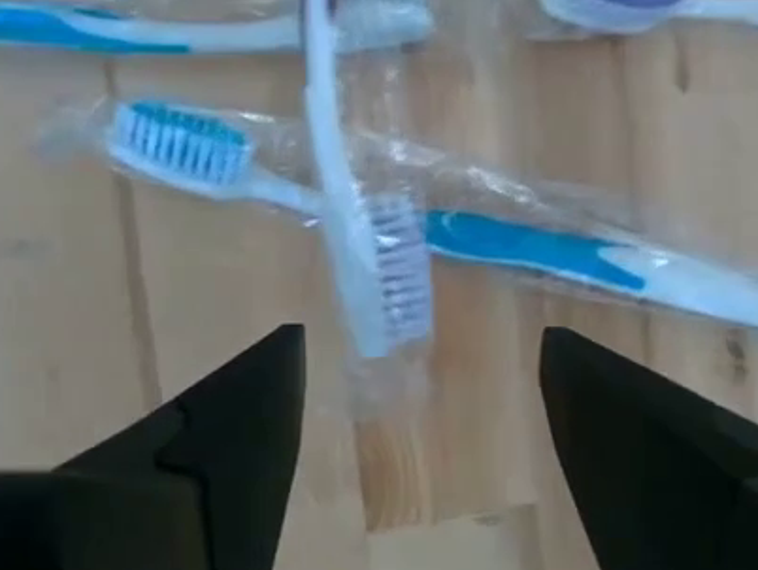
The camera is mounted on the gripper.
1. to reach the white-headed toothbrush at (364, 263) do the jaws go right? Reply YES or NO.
NO
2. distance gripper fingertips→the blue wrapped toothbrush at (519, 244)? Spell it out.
five centimetres
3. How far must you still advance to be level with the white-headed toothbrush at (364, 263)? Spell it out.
three centimetres
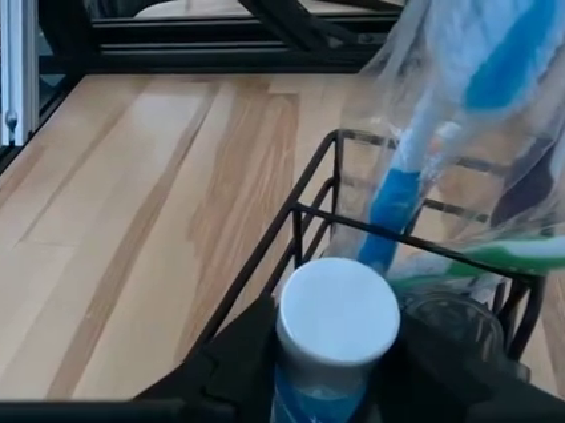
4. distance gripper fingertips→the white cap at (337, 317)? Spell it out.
three centimetres
